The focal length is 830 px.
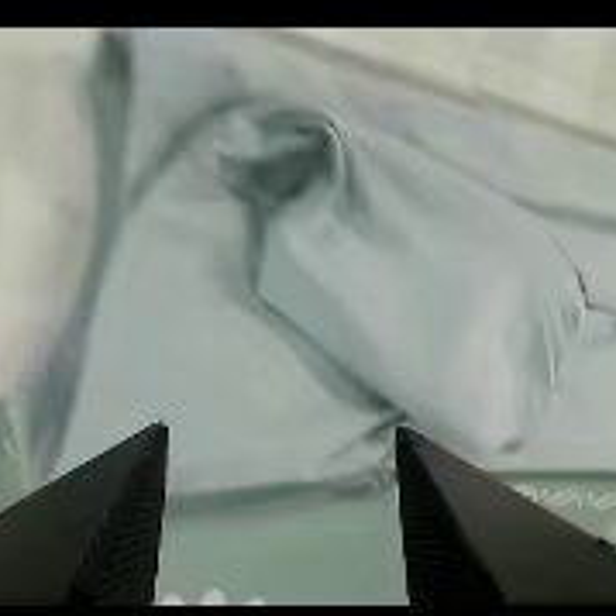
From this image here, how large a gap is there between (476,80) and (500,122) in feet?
0.079

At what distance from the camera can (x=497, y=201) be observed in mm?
411

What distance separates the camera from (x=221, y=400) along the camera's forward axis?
344 mm

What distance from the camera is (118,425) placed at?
0.323m

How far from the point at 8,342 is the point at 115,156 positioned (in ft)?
0.265

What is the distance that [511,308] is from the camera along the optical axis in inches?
16.51

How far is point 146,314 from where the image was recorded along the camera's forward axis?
0.326m

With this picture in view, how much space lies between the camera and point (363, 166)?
371 mm

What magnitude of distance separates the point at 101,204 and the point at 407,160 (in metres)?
0.145

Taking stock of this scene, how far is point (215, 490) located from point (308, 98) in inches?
6.73

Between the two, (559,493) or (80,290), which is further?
(559,493)

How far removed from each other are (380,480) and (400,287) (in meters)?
0.091

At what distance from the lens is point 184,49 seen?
327 mm

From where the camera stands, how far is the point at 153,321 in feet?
1.075

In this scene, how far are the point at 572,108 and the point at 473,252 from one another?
3.87 inches

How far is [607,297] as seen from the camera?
453 mm

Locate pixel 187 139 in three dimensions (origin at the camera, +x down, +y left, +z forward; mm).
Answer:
(-67, 48, 330)

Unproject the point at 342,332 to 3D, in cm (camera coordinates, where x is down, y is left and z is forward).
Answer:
(1.1, -1.5, 37.1)

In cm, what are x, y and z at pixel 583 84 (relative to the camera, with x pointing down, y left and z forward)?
(-11.6, -14.3, 43.3)

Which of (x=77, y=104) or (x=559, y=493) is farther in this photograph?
(x=559, y=493)
